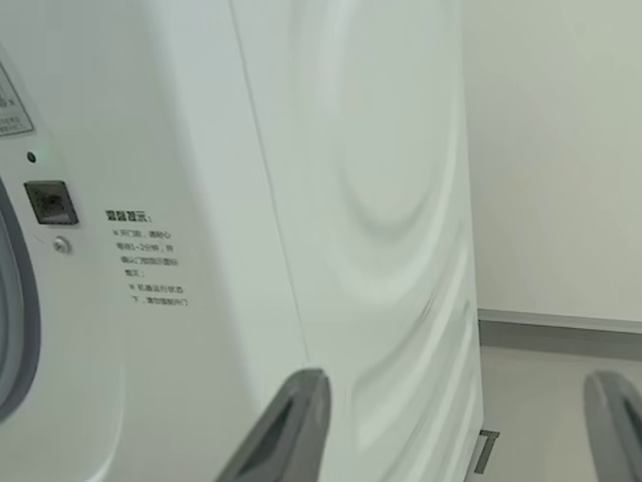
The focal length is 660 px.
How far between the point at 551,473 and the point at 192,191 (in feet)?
2.001

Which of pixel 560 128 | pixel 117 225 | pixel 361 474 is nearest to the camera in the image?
pixel 117 225

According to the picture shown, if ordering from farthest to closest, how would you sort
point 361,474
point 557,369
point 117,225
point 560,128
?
point 557,369 > point 560,128 > point 361,474 > point 117,225

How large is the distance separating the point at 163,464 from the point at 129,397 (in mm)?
44

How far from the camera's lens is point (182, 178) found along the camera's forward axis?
0.275 metres

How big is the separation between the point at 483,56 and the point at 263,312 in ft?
1.938

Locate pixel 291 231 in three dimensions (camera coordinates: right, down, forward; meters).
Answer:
(-0.015, -0.004, 0.340)

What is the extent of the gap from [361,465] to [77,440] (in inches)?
6.83

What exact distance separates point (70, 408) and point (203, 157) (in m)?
0.195

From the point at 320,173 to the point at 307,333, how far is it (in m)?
0.086

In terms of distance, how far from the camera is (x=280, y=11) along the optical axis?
33.2 cm

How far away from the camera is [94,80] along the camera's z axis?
0.273 metres

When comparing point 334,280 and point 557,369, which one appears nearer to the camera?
point 334,280

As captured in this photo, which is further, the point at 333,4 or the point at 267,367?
the point at 333,4

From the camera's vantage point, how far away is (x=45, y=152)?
319 millimetres

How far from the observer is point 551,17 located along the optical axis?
2.480 feet

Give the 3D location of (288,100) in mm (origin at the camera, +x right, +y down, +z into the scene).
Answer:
(-15, -65, 339)

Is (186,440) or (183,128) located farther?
(186,440)

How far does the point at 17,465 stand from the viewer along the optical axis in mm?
433

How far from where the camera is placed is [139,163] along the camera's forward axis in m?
0.280

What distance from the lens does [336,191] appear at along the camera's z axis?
1.280ft

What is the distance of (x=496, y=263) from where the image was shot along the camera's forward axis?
2.963 feet

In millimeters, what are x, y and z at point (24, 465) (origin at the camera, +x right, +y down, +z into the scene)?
(-191, 144, 430)
